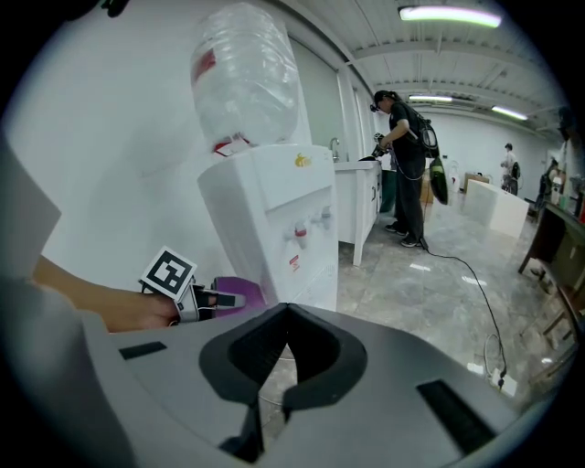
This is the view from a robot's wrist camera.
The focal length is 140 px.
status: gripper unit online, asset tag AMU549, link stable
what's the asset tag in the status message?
the asset tag is AMU549.
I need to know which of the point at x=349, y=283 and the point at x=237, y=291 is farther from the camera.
point at x=349, y=283
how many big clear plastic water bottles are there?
there's one big clear water bottle.
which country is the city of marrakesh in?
morocco
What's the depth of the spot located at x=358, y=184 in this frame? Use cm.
81.4
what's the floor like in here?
it's a shiny grey floor with a marbled look.
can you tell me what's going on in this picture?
a gripper is in front of a white water dispenser in a bright white room, with a hand holding another device on the left and people in dark clothes further back.
